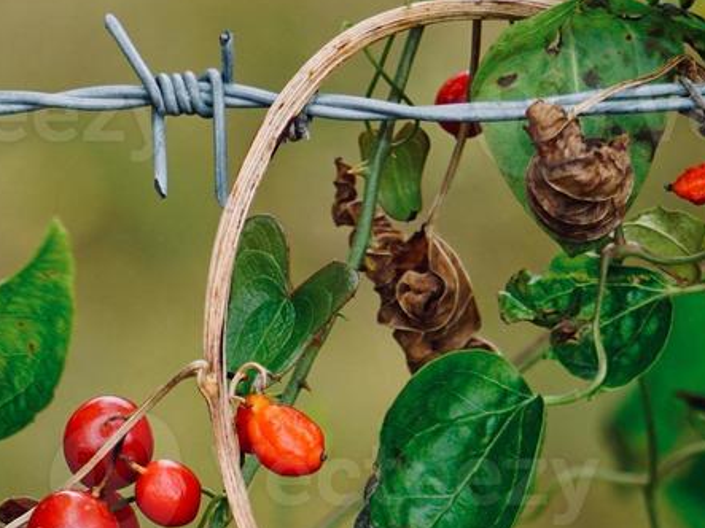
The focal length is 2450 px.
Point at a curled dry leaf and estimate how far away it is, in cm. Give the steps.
Location: (412, 282)
Edge pixels: (336, 161), (460, 349)
Apparent size = √((460 - 336)² + (349 - 161)²) = 225 px
Actual size ≈ 4.2 cm
Depth = focal length × actual size / apparent size = 2450 × 4.2 / 225 = 45.7 cm
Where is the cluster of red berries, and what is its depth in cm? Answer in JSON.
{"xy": [110, 522], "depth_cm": 40.9}
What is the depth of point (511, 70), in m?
0.445
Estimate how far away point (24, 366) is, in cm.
40.4
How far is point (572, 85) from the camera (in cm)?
44.1
